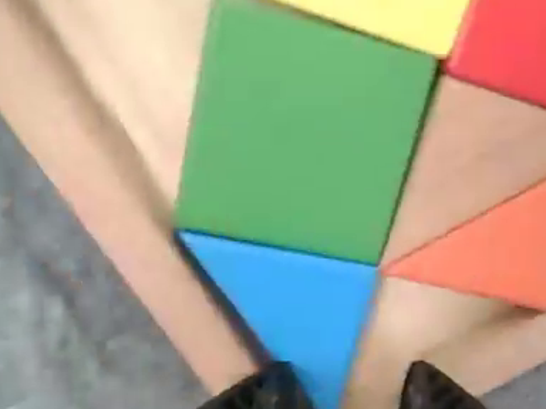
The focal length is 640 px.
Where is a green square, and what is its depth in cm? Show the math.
Location: (309, 107)
Edge pixels: (281, 246), (326, 23)
Span in pixels = √((326 - 281)² + (246 - 23)²) = 227 px
Actual span ≈ 3.8 cm
Depth = focal length · actual span / span in pixels = 640 · 3.8 / 227 = 10.7 cm
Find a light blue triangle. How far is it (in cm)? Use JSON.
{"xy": [302, 301], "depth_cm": 11.9}
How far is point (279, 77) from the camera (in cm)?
10.3
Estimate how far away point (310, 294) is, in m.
0.119
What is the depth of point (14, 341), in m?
0.112
